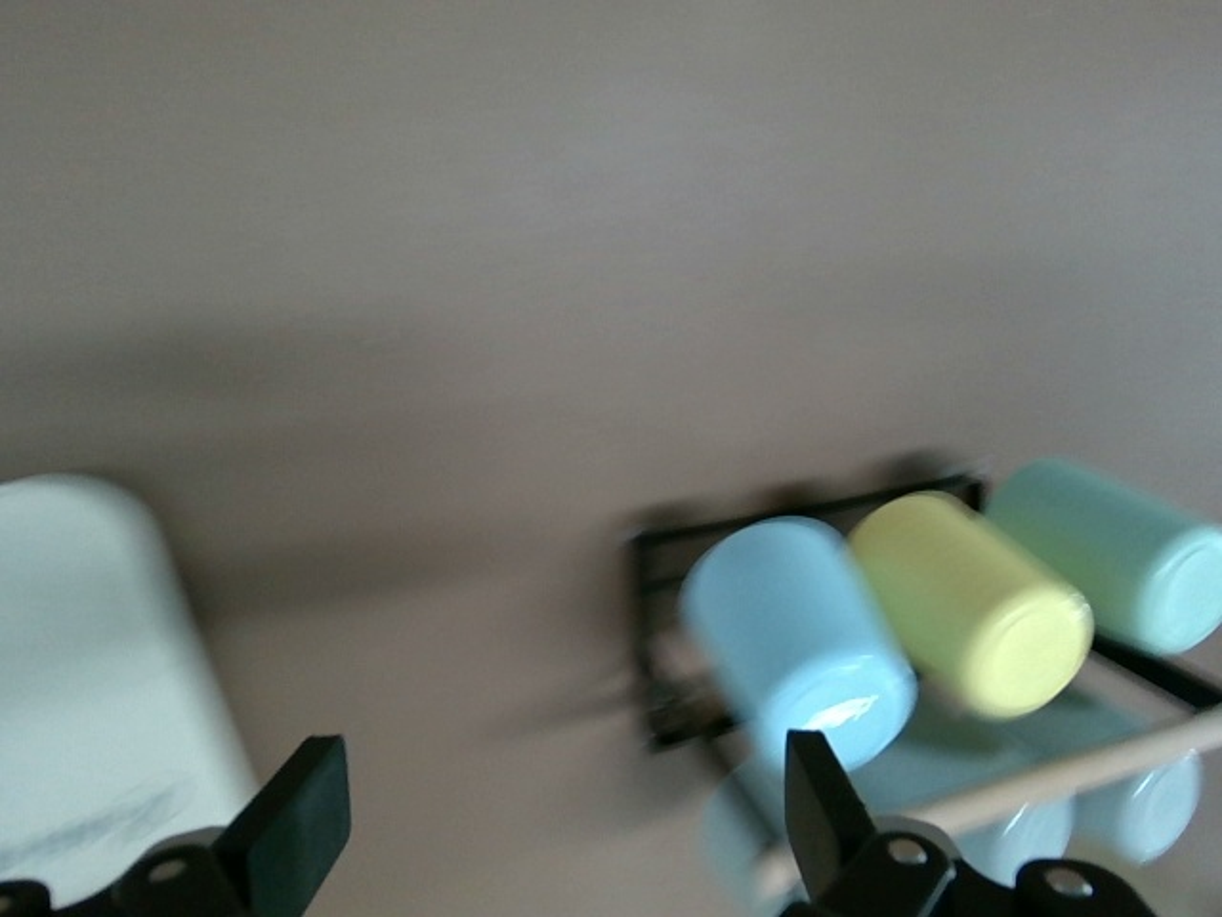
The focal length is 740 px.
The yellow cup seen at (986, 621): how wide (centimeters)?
Approximately 6.4 centimeters

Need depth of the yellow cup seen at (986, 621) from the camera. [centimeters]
Approximately 28.5 centimeters

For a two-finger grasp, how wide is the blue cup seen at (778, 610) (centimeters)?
Approximately 7.1 centimeters

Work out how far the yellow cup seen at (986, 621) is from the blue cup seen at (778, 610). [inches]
Approximately 3.2 inches

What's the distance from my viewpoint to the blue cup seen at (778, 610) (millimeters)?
Approximately 288 millimeters

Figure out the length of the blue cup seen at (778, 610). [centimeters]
Approximately 10.4 centimeters

